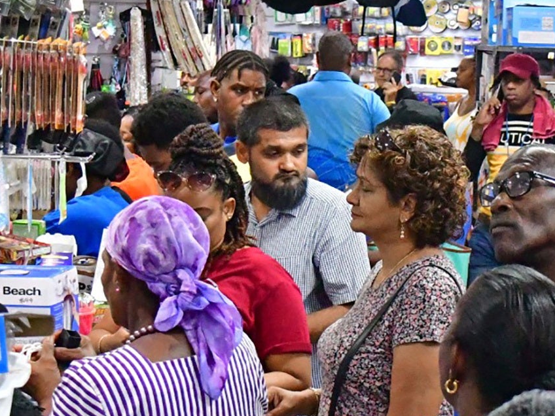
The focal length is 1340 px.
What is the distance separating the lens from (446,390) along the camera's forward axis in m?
2.25

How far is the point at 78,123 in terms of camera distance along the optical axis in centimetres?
491

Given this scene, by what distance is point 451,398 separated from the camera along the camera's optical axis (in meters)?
2.37

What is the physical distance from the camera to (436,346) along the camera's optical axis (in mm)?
2822

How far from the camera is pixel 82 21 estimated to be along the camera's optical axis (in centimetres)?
746

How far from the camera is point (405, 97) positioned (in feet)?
35.9

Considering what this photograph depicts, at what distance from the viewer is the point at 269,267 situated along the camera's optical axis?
345 centimetres

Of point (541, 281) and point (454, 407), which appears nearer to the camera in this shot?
point (541, 281)

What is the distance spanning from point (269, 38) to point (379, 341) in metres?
16.6

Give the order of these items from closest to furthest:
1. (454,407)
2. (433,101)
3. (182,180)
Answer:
(454,407), (182,180), (433,101)

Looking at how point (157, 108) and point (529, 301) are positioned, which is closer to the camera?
point (529, 301)

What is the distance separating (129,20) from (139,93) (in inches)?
21.4

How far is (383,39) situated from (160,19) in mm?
9174

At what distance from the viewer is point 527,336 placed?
6.94 feet

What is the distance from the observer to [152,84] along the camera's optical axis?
9643 millimetres

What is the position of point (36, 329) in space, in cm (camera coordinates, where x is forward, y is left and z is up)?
(289, 51, -26)

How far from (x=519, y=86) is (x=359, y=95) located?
3.61ft

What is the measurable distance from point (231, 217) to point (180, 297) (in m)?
1.09

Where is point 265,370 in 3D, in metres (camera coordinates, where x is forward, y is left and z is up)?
(3.47, 0.03, -0.42)

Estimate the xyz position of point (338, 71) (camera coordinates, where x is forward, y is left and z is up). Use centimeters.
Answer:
(672, -30, 68)

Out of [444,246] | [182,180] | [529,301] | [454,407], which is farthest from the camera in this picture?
[444,246]

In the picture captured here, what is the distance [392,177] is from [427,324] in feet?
1.41

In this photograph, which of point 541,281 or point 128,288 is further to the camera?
point 128,288
